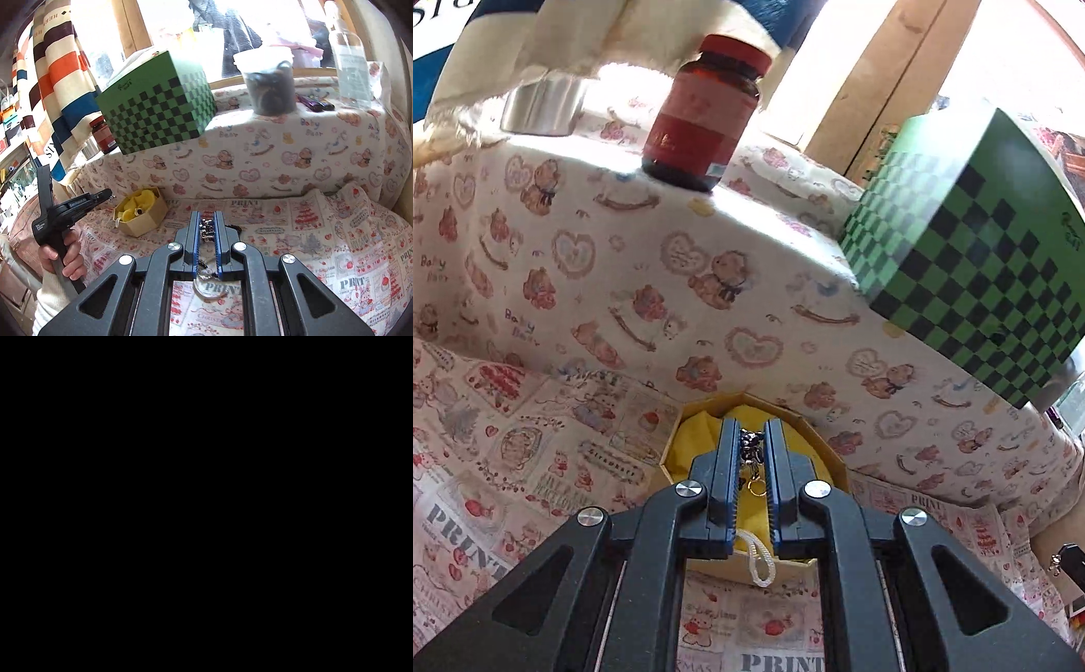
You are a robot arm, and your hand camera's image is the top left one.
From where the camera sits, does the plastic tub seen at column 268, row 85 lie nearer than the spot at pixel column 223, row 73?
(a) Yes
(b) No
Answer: a
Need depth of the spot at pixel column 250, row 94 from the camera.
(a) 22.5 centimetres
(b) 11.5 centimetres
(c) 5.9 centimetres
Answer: a
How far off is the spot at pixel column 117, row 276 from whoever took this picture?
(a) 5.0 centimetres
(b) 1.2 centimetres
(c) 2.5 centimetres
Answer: a
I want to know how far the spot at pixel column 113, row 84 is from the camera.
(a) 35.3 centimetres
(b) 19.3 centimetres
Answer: b
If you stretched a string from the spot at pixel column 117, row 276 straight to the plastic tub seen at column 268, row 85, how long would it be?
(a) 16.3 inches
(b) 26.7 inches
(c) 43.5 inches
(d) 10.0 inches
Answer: d
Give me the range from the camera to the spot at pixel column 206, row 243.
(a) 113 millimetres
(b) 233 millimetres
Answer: b
